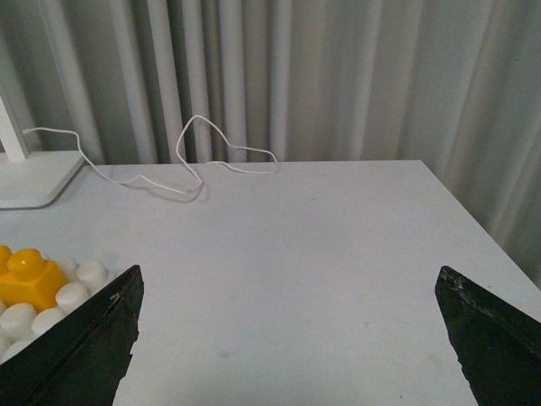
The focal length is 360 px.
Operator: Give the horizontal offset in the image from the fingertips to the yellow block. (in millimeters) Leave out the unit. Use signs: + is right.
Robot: -213
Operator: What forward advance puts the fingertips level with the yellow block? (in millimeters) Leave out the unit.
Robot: 152
